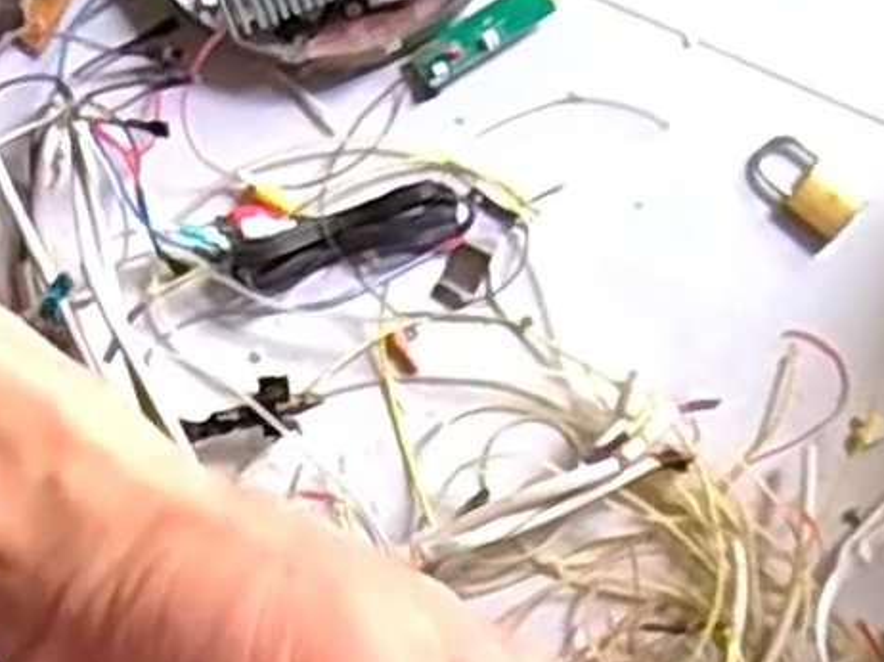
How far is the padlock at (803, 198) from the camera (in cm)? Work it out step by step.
Edge pixels: (757, 147), (846, 229)
True span ~ 6.2 cm
Span in pixels = sqrt((846 - 757)**2 + (229 - 147)**2) = 121 px
Focal length ~ 1430 px
Distance from the camera = focal length * true span / span in pixels = 1430 * 6.2 / 121 = 73.3 cm
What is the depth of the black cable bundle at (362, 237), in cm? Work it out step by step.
Edge pixels: (225, 273), (466, 205)
True span ~ 12.6 cm
Span in pixels = sqrt((466 - 225)**2 + (273 - 205)**2) = 250 px
Distance from the camera = focal length * true span / span in pixels = 1430 * 12.6 / 250 = 72.1 cm
